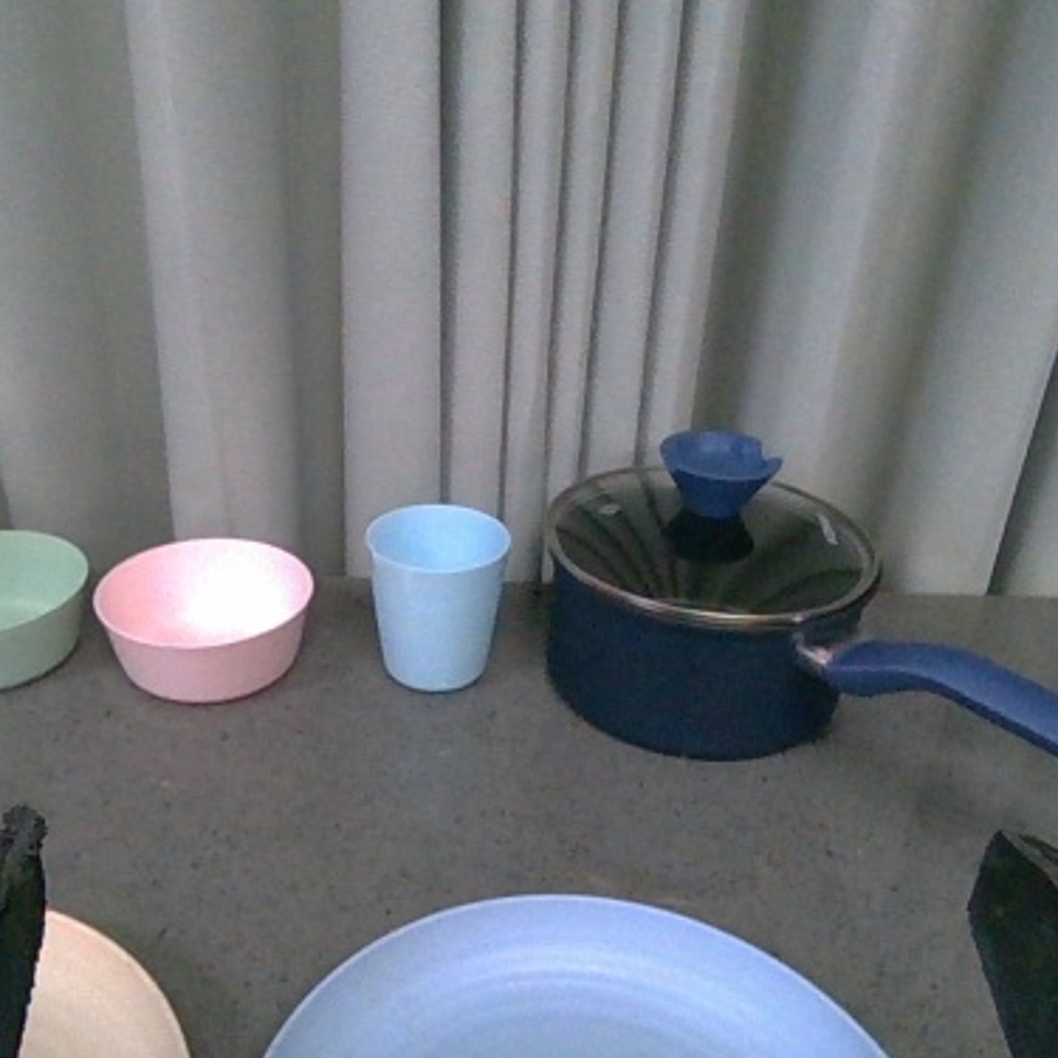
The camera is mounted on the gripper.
How far should the jaws open to grab the pink bowl at x=201, y=613 (m)? Tell me briefly.

The pink bowl at x=201, y=613 has a width of 0.115 m.

